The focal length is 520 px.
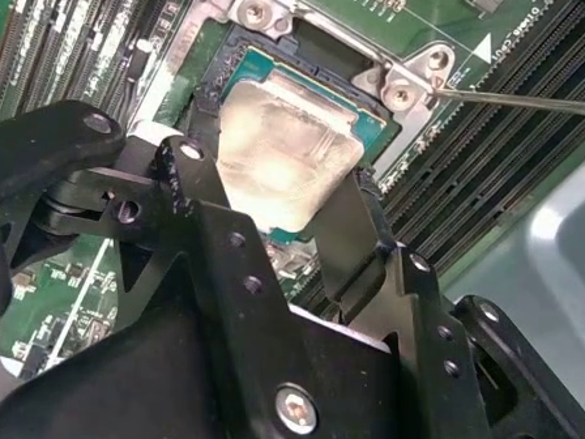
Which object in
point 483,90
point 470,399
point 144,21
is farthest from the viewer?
point 483,90

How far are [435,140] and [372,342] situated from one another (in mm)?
84

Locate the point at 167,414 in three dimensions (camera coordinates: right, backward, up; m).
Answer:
(-0.015, -0.061, -0.023)

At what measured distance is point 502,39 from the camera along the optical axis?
5.61 inches

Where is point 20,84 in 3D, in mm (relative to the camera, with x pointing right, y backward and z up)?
(-76, -136, 38)

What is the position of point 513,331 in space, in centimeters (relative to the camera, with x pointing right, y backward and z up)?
(4.7, -11.8, -2.4)

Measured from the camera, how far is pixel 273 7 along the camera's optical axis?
0.126 meters

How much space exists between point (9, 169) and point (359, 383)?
0.064 m

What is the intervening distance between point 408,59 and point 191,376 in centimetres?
10.8

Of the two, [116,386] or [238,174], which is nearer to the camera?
[116,386]

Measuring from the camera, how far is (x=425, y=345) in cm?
9.2

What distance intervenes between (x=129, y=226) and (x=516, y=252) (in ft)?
0.437

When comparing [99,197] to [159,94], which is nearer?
[99,197]

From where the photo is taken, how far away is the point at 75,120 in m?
0.097

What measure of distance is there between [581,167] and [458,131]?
45 mm

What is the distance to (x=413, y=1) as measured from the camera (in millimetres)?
134

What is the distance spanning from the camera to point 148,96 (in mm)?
143

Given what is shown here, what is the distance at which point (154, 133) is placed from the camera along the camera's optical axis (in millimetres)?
121

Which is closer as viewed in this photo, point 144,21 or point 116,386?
point 116,386

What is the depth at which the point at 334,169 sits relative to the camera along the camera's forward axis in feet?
0.493

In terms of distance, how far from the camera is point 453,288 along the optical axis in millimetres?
197

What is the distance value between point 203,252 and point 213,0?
0.254ft

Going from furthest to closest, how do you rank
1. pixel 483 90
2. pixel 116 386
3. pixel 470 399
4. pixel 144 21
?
pixel 483 90, pixel 144 21, pixel 470 399, pixel 116 386
